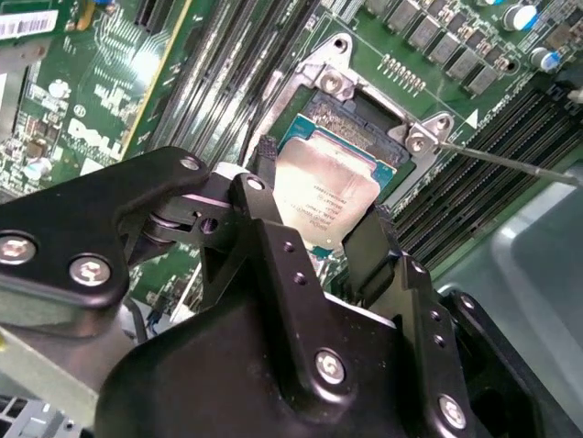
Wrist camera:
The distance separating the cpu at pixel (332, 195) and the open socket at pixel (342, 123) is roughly 4 cm.
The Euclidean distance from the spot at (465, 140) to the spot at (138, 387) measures 16 cm.
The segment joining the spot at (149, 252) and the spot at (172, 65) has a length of 7 cm.
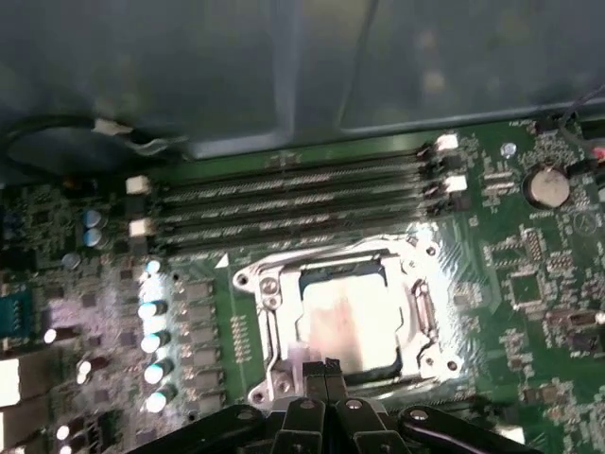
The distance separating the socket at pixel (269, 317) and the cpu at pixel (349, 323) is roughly 4 cm.
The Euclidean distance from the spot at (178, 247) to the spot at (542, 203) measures 18 cm.
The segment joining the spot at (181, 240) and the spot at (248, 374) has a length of 7 cm.
